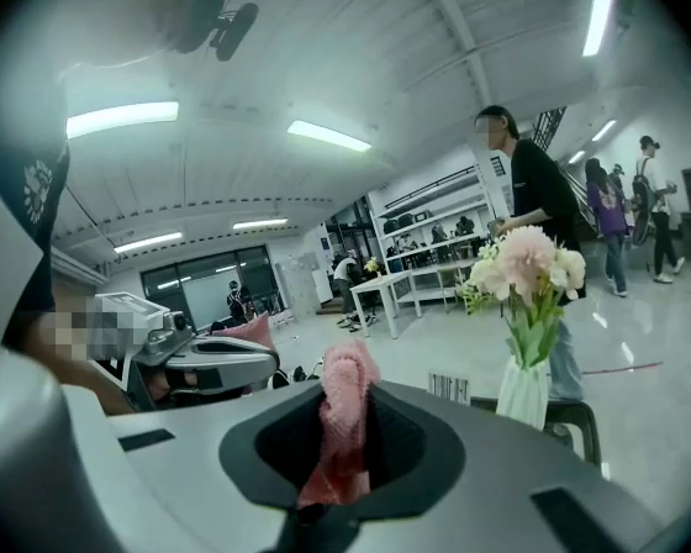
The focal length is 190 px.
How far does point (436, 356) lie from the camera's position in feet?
5.14

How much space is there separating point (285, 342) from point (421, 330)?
2550 millimetres

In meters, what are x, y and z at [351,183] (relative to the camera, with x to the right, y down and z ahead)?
(0.122, -2.089, 3.953)

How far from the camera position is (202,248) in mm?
4103

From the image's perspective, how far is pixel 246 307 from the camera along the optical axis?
275.3cm

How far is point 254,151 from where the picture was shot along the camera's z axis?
2054mm

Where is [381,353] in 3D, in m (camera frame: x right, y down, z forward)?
(0.412, 0.867, 1.965)

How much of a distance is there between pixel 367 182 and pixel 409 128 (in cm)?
153.9

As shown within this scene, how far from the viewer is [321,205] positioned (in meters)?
4.35

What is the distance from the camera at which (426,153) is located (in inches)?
114.41

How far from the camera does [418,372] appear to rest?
1.43 m

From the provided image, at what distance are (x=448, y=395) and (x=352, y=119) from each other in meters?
2.83

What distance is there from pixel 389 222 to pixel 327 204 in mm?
1811

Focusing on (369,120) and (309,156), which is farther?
(309,156)

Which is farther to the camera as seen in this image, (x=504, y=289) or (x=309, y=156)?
(x=309, y=156)

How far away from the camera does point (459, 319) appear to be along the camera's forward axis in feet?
7.00

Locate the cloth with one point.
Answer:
(348,382)

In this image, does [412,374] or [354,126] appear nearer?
[412,374]
